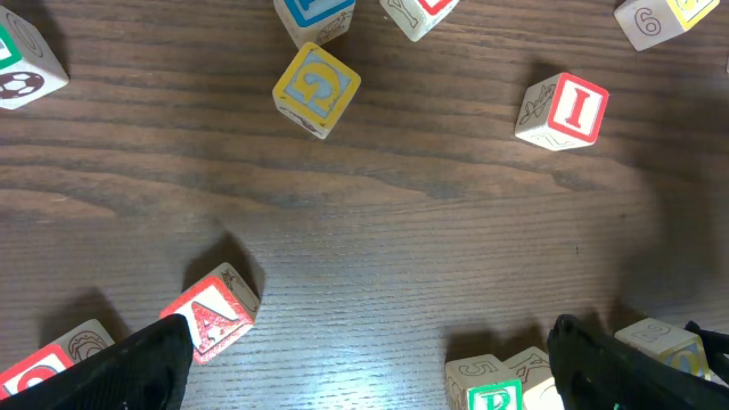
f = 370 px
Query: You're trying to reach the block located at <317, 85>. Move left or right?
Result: left
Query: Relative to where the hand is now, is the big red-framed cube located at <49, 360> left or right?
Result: left
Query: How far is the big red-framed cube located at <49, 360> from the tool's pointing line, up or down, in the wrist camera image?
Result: down: 52mm
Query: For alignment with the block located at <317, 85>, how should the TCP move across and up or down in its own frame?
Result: left: 22mm, then up: 47mm
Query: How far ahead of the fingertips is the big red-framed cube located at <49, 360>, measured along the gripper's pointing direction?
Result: ~36mm
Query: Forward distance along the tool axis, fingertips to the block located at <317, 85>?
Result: ~102mm
